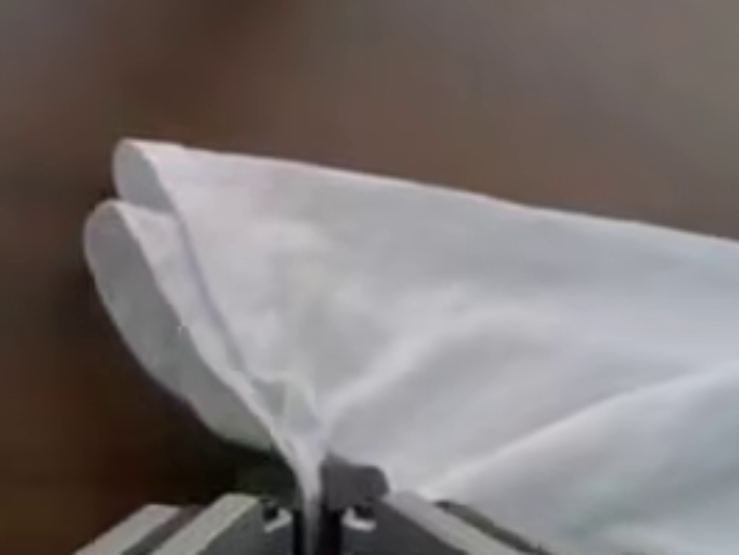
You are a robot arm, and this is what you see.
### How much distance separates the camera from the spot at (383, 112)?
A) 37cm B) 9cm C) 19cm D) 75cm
A)

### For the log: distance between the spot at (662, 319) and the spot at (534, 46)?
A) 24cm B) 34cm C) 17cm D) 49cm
C)

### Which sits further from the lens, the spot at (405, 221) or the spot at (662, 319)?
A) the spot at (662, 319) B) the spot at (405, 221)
A)

